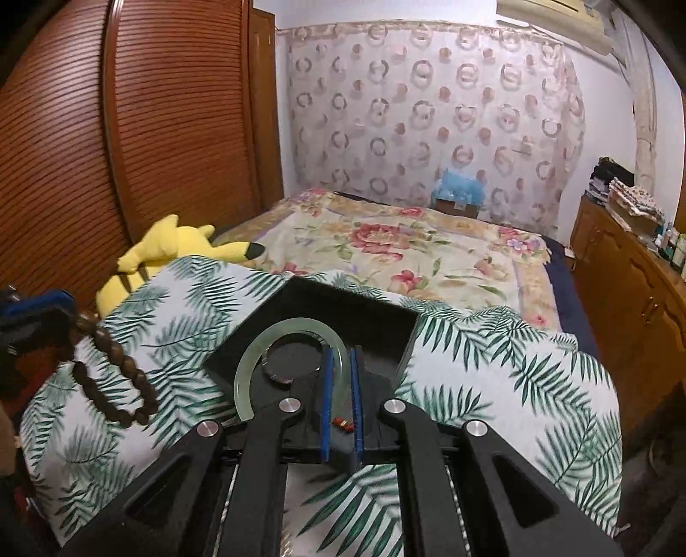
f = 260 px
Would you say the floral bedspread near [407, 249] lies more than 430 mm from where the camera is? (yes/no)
yes
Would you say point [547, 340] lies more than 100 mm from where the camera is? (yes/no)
yes
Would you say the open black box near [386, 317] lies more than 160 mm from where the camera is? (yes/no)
yes
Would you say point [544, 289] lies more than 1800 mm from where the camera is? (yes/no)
no
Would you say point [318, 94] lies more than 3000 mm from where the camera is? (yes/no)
no
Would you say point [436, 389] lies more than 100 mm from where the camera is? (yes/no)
yes
